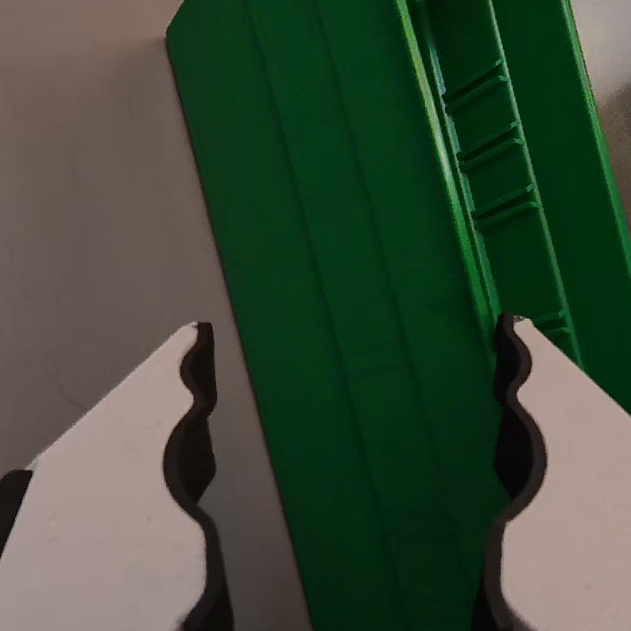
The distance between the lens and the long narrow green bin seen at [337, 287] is 18.3 cm.
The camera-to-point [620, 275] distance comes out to 21.2 cm.
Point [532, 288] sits 22.9 cm from the camera.
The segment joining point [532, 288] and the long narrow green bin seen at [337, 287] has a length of 8.6 cm.
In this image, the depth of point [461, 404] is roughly 15.3 cm.
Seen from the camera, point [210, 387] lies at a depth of 12.7 cm.
